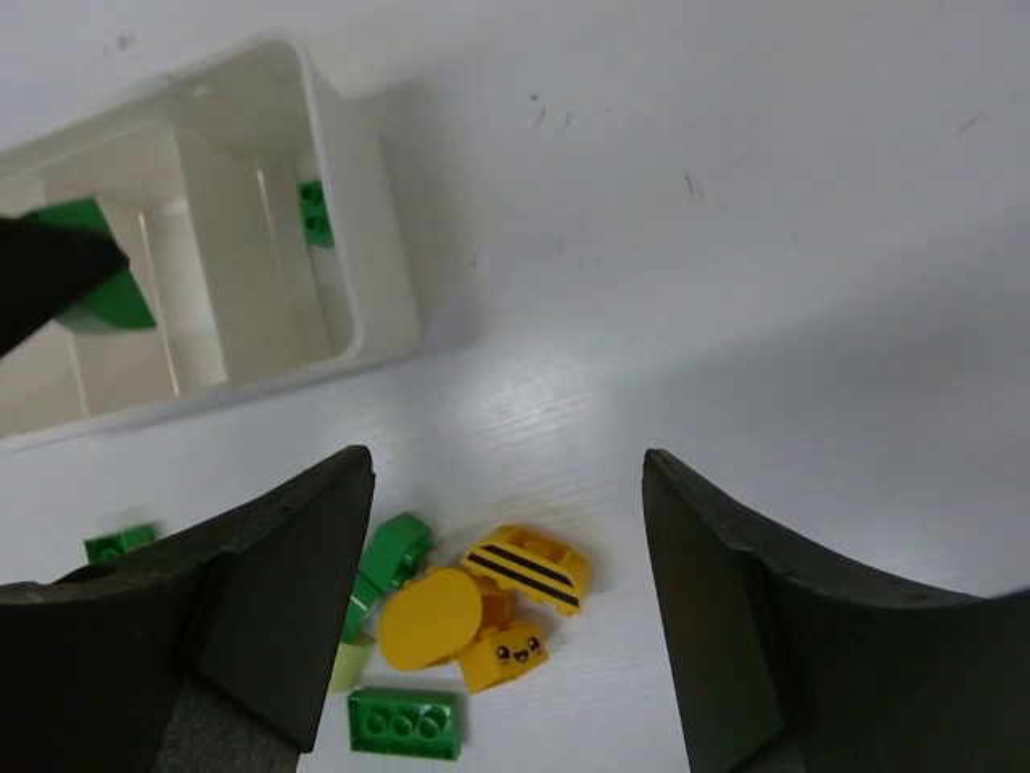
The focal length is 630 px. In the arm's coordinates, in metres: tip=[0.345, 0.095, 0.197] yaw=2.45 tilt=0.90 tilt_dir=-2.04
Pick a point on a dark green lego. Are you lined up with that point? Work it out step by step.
Dark green lego: at (406, 723)
Going straight down, the gripper lands at: (617, 417)
Offset right in the image ≈ -0.117 m
Offset up in the image ≈ -0.172 m
Image right, in the arm's axes = (cos(yaw), sin(yaw)) = (cos(2.45), sin(2.45)) = (-0.770, 0.638)
Image up, in the arm's axes = (-sin(yaw), cos(yaw)) = (-0.638, -0.770)
Move = offset right × image right + offset up × image up = -0.117 × (-0.770, 0.638) + (-0.172) × (-0.638, -0.770) = (0.200, 0.058) m
New position = tip + move = (0.345, 0.095) + (0.200, 0.058) = (0.545, 0.153) m
Length of the move = √(0.200² + 0.058²) = 0.208 m
Lined up (within 0.02 m)? 0.208 ≥ 0.02, so no
